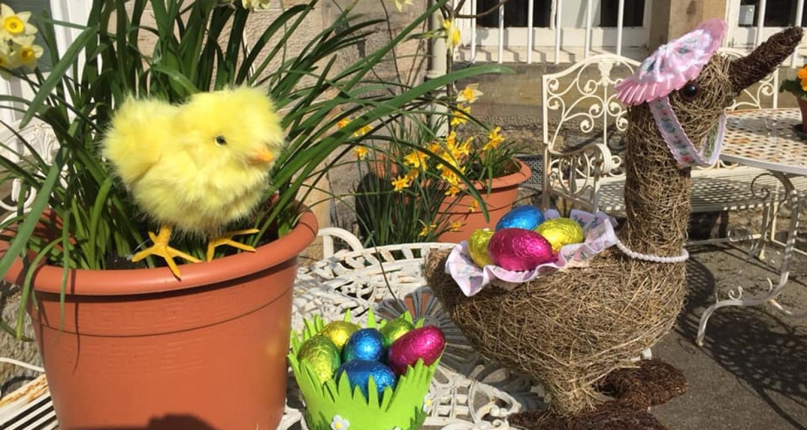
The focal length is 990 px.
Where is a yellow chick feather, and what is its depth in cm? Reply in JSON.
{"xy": [197, 156], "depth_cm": 80.8}
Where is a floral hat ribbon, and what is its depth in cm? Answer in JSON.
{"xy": [674, 79], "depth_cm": 94.3}
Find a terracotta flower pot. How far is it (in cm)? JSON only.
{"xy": [492, 201], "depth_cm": 195.2}
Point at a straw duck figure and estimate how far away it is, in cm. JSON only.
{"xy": [651, 233], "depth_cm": 98.1}
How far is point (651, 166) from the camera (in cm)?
97.2
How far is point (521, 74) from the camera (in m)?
2.52
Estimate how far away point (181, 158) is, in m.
0.81
